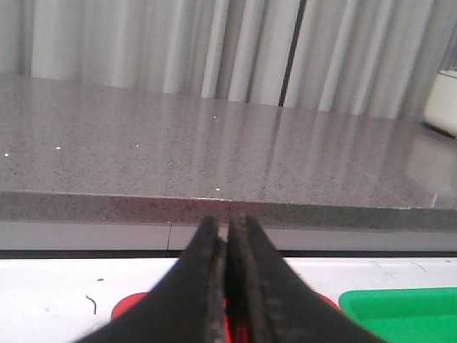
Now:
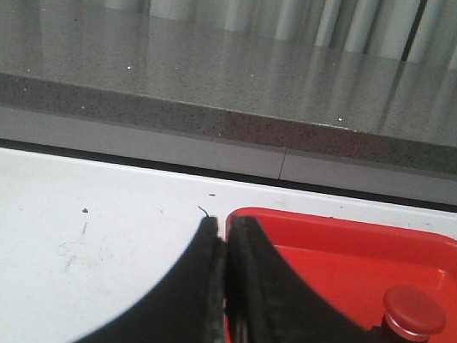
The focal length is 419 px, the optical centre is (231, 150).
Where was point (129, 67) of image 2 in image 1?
[7, 154]
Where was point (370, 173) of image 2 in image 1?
hidden
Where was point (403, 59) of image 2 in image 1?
[280, 104]
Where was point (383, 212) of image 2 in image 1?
hidden
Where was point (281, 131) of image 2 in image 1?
[164, 208]
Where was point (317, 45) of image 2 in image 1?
[203, 95]
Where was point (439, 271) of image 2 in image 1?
hidden
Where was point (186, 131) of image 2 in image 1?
[69, 219]
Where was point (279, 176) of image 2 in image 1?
[167, 246]
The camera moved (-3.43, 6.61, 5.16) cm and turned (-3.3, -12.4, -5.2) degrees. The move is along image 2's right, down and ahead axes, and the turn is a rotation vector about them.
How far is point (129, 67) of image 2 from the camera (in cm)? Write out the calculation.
In image 1: (7, 154)
Lens distortion: small
Without the rotation = (7, 154) rotated by (3.3, 12.4, 5.2) degrees = (114, 116)
Shift in y = 116 - 67 = 49 px
Pixels from centre = 116 - 150 = -34 px
Depth = (focal length * move down - pixels from centre * move ahead) / shift = (419 * 6.61 - (-34) * 5.16) / 49 = (2769.59 - (-175.44)) / 49 = 2945.03 / 49 = 60.1 cm
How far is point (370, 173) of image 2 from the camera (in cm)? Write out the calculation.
In image 1: hidden, so can't triangulate
Depth ~ 55.8 cm
